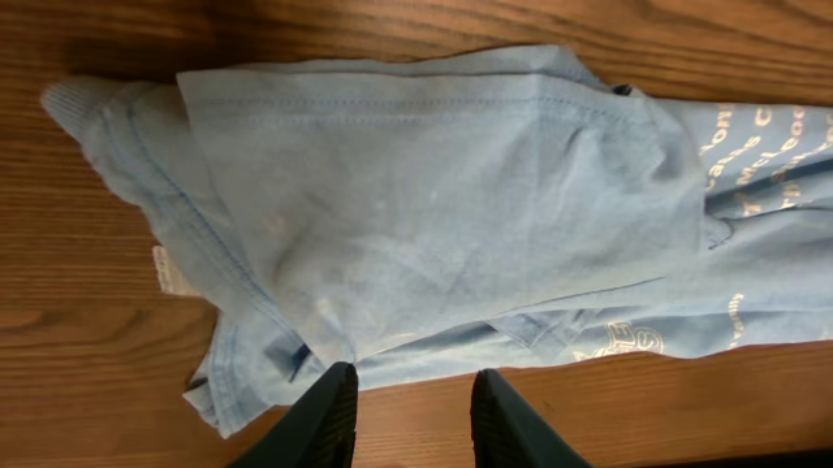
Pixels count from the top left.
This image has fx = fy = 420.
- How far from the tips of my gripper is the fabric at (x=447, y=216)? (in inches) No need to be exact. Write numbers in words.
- four inches
